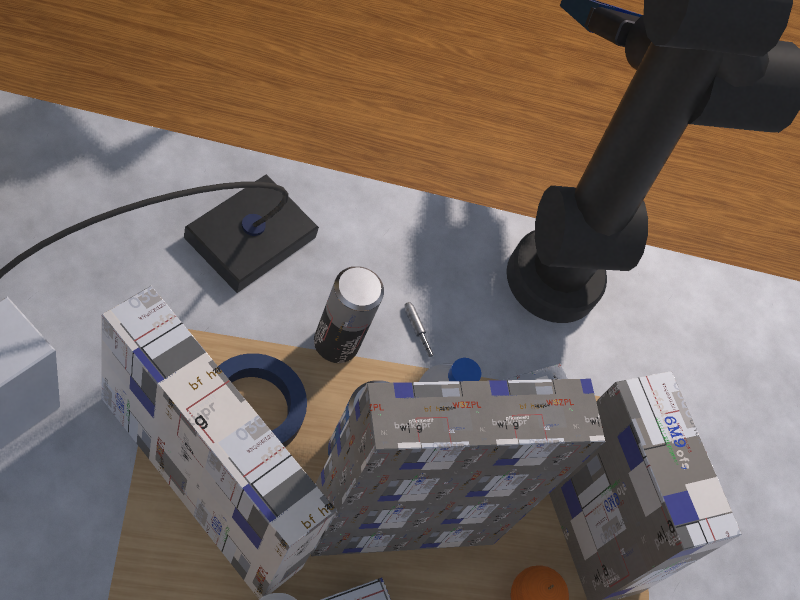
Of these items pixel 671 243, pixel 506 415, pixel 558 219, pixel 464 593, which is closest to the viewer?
pixel 506 415

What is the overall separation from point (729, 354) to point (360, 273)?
0.520m

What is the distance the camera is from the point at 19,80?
2.232 m

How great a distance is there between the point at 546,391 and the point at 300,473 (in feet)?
0.740

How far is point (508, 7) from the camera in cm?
268.4

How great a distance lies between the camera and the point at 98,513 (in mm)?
1070

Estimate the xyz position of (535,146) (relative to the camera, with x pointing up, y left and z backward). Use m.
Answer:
(0.355, -0.313, -2.483)

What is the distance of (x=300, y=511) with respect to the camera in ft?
3.026

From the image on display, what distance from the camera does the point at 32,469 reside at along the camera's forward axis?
3.529ft

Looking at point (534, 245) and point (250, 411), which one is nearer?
point (250, 411)

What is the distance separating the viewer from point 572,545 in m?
1.162

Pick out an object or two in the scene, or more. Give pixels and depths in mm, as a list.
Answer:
- box (642, 493): 1012 mm

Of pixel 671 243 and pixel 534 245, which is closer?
pixel 534 245

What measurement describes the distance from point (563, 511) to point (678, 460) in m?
0.202

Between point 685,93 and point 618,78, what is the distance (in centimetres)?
168.4

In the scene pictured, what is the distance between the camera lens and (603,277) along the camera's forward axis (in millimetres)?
1318

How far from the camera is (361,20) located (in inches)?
100.15

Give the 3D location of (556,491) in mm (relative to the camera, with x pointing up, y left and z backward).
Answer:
(-210, -172, -1179)
